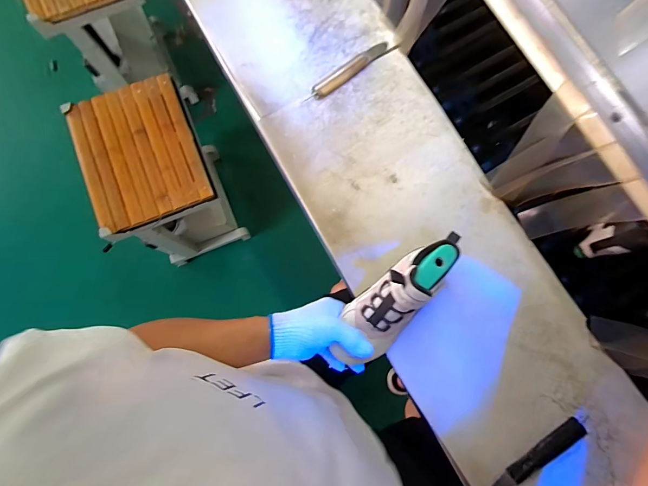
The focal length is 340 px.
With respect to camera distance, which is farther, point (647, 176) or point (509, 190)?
point (509, 190)

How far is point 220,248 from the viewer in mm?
1341

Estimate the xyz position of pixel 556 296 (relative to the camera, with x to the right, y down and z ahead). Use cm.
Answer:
(37.4, 8.7, 55.1)

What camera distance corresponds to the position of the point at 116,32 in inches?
48.18

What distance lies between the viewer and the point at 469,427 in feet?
1.721

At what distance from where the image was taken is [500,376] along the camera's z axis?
54.3cm

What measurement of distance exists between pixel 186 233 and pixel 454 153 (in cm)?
84.9

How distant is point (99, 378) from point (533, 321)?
582 mm

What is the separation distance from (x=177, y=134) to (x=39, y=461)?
2.687ft

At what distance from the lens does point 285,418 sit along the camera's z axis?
0.356m

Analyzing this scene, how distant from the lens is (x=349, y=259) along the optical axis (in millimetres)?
560

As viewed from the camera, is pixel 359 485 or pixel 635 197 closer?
pixel 359 485

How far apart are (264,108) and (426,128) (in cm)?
29.0

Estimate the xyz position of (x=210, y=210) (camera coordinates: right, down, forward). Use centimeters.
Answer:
(-36.7, -10.6, 110.9)

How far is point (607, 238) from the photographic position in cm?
54.3

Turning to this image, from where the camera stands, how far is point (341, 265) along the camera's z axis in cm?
55.6

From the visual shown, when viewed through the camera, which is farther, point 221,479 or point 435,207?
point 435,207

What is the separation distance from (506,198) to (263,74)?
477mm

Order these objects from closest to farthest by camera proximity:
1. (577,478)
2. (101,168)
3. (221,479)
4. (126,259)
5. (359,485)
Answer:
(221,479) → (359,485) → (577,478) → (101,168) → (126,259)

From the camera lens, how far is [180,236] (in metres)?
1.096

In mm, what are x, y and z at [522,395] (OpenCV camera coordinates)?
(310, 238, 533)

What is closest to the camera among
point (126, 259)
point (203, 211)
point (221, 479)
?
point (221, 479)

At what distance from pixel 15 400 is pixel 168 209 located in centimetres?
67.8
